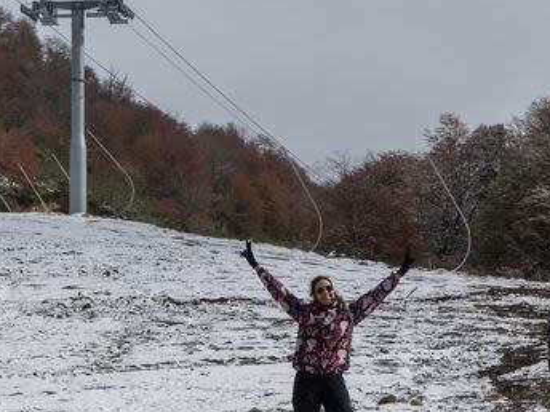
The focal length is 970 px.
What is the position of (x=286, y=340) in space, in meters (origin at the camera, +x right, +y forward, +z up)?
(0.27, 20.91, -2.92)

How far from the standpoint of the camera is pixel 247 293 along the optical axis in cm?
2682

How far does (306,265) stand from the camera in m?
31.9

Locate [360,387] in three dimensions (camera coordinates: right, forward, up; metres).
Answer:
(1.41, 15.82, -2.99)

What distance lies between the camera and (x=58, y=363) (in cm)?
1958

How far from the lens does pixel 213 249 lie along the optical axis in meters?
35.2

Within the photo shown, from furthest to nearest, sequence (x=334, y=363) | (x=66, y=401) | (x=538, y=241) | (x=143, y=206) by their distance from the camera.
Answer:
1. (x=143, y=206)
2. (x=538, y=241)
3. (x=66, y=401)
4. (x=334, y=363)

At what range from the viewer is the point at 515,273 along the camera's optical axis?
45.1m

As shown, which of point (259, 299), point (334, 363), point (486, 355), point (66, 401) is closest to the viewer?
point (334, 363)

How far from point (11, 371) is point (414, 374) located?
769cm

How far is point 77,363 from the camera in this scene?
769 inches

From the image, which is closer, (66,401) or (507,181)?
(66,401)

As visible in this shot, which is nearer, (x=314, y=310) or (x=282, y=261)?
(x=314, y=310)

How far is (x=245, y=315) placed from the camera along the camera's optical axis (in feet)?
78.7

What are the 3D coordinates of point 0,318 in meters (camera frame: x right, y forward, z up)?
(-6.44, 23.63, -2.68)

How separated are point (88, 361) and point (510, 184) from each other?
35.1 m

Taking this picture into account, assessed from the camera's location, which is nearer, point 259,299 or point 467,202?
point 259,299

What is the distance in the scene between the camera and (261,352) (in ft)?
65.1

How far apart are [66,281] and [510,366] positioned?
14987mm

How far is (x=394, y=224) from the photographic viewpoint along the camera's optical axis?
5970 centimetres

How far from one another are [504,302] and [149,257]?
490 inches

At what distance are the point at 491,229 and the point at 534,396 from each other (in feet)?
126

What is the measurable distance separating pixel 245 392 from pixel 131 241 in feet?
67.0
